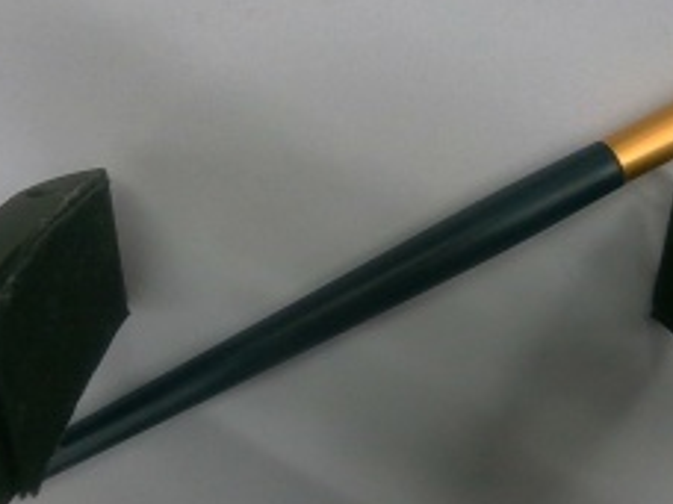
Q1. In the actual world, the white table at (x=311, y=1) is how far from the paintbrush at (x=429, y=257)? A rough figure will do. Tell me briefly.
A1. 4 cm

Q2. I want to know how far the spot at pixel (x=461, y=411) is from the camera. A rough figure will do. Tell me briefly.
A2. That's 10 cm.

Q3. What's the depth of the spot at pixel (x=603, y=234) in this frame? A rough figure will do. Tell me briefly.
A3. 10 cm, roughly.

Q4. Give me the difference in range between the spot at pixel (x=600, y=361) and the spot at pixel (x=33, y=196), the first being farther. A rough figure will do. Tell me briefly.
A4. The spot at pixel (x=600, y=361) is 2 cm farther back.

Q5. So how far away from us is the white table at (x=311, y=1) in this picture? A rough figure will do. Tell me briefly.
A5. I'd say 9 cm.

